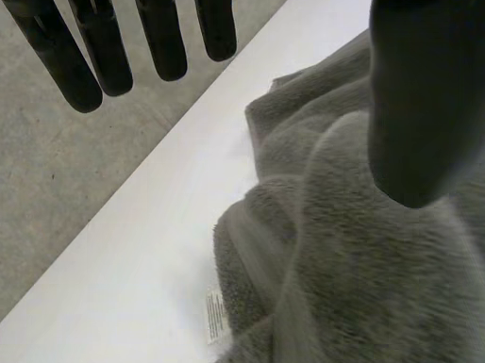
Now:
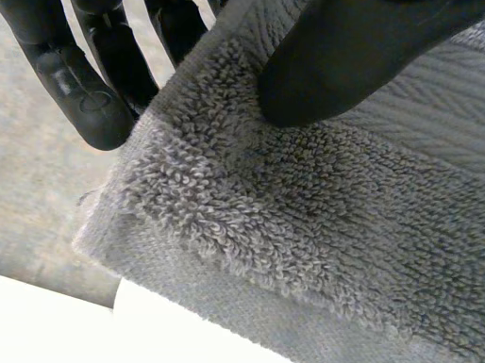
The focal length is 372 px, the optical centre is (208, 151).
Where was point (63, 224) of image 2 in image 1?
out of view
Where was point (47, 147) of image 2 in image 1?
out of view
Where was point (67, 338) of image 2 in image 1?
out of view
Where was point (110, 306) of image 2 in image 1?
out of view
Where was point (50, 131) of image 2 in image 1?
out of view
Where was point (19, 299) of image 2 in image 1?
out of view
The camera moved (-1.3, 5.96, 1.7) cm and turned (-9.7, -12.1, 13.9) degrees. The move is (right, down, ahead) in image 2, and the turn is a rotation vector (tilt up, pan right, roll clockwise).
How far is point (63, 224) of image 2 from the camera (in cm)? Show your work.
Match in image 1: out of view, so can't triangulate
Depth by eye: about 63.5 cm
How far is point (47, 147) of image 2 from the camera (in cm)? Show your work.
Match in image 1: out of view, so can't triangulate
Depth by eye: about 60.9 cm
